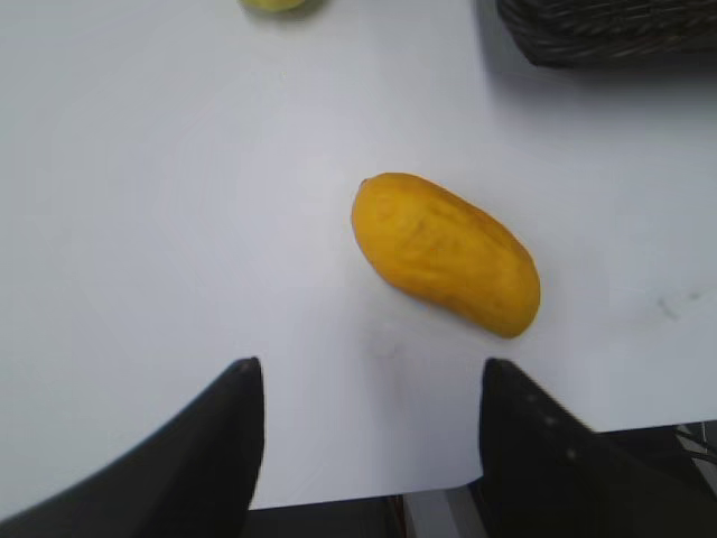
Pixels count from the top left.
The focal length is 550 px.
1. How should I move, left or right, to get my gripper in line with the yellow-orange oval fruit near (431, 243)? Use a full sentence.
The yellow-orange oval fruit near (431, 243) lies to the gripper's right.
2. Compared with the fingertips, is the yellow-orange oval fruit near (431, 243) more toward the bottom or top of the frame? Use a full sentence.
The yellow-orange oval fruit near (431, 243) is closer to the top edge than the fingertips.
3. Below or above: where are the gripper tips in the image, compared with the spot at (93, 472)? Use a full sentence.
In the image, the gripper tips are above the spot at (93, 472).
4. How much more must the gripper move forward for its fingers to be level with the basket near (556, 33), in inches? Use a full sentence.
Ignoring sideways offset, the basket near (556, 33) is ahead of the fingertips along the tool axis by 6.4 inches.
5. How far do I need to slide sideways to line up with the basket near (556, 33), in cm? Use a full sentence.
The left-right offset of the basket near (556, 33) with respect to the end effector is 8.3 centimeters to the right.
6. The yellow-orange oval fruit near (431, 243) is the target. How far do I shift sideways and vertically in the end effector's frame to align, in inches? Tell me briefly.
It's 1.4 inches to the right and 1.0 inches down.
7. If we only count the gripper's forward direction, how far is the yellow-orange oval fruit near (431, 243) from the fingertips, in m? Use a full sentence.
In the gripper's forward direction, the gap from the tips to the yellow-orange oval fruit near (431, 243) measures 0.174 meters.
